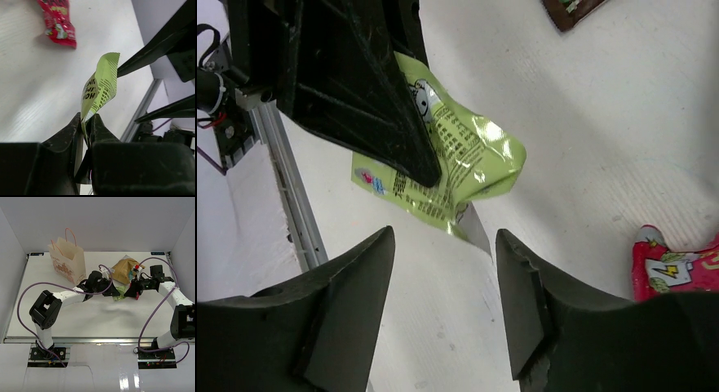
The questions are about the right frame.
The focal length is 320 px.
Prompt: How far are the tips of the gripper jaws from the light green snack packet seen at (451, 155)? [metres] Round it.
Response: 0.04

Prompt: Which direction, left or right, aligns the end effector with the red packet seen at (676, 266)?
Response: right

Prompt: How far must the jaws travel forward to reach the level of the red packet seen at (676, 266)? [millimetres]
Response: 16

